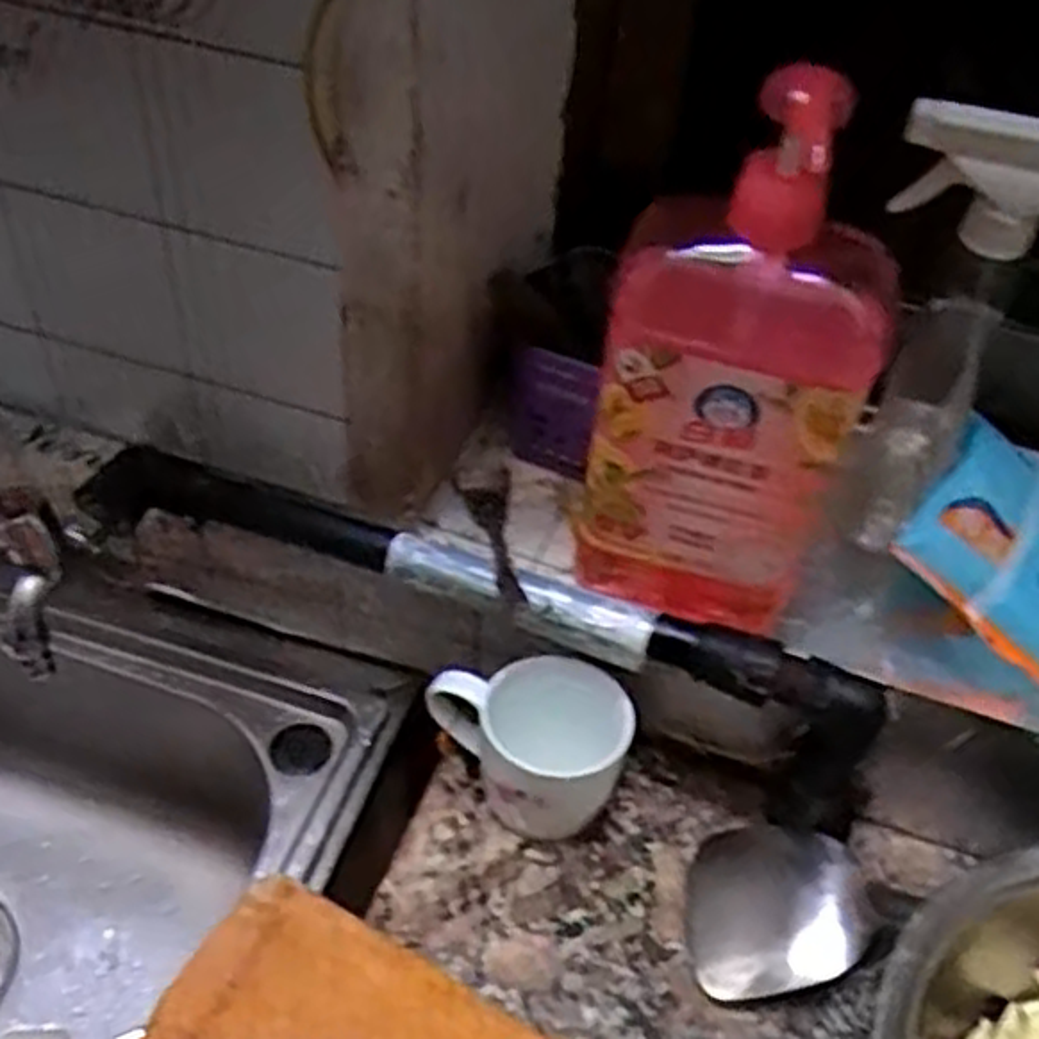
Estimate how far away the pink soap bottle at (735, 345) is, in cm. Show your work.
Edges: (835, 71), (653, 606)
Actual size ≈ 26.2 cm
Size in the image = √((835 - 653)² + (606 - 71)²) = 565 px
Focal length ≈ 1090 px
Depth = focal length × actual size / size in the image = 1090 × 26.2 / 565 = 50.5 cm
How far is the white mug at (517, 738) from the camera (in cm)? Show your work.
Edges: (427, 713), (635, 713)
Actual size ≈ 11.6 cm
Size in the image = 635 - 427 = 208 px
Depth = focal length × actual size / size in the image = 1090 × 11.6 / 208 = 60.8 cm
